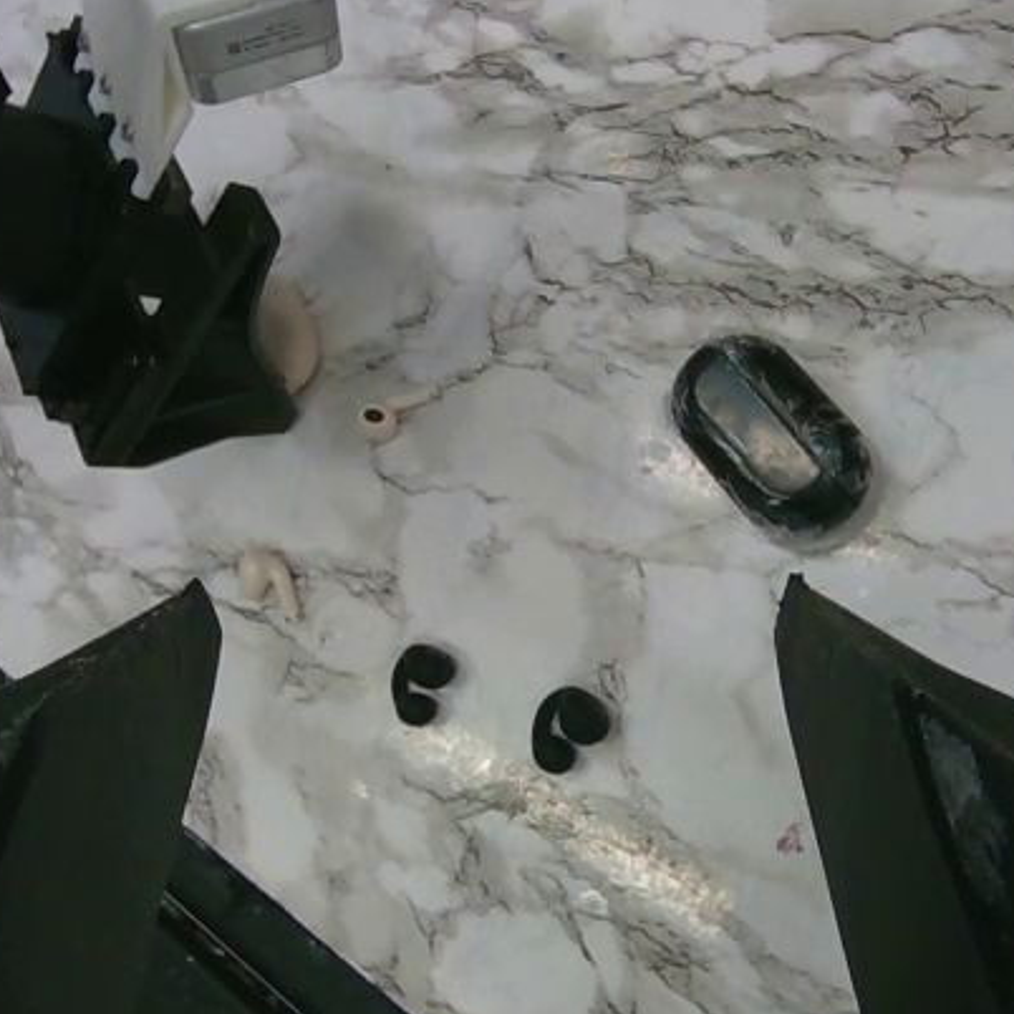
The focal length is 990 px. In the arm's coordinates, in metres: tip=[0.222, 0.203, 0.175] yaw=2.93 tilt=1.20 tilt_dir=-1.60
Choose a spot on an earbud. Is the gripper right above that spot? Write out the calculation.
Earbud: at (573, 717)
Going straight down, the gripper lands at: (742, 689)
Gap right in the image ≈ -0.050 m
Gap up in the image ≈ -0.007 m
Image right, in the arm's axes = (cos(yaw), sin(yaw)) = (cos(2.93), sin(2.93)) = (-0.978, 0.210)
Image up, in the arm's axes = (-sin(yaw), cos(yaw)) = (-0.210, -0.978)
Move = gap right × image right + gap up × image up = -0.050 × (-0.978, 0.210) + (-0.007) × (-0.210, -0.978) = (0.050, -0.004) m
Target = tip + move = (0.222, 0.203) + (0.050, -0.004) = (0.272, 0.199) m
Distance to move = √(0.050² + (-0.004)²) = 0.050 m
Lined up (within 0.02 m)? 0.050 ≥ 0.02, so no
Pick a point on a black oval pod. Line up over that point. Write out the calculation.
Black oval pod: at (783, 450)
Going straight down, the gripper lands at: (742, 689)
Gap right in the image ≈ 0.021 m
Gap up in the image ≈ 0.062 m
Image right, in the arm's axes = (cos(yaw), sin(yaw)) = (cos(2.93), sin(2.93)) = (-0.978, 0.210)
Image up, in the arm's axes = (-sin(yaw), cos(yaw)) = (-0.210, -0.978)
Move = gap right × image right + gap up × image up = 0.021 × (-0.978, 0.210) + 0.062 × (-0.210, -0.978) = (-0.034, -0.056) m
Target = tip + move = (0.222, 0.203) + (-0.034, -0.056) = (0.188, 0.147) m
Distance to move = √((-0.034)² + (-0.056)²) = 0.066 m
Lined up to begin with (within 0.02 m)? 0.066 ≥ 0.02, so no
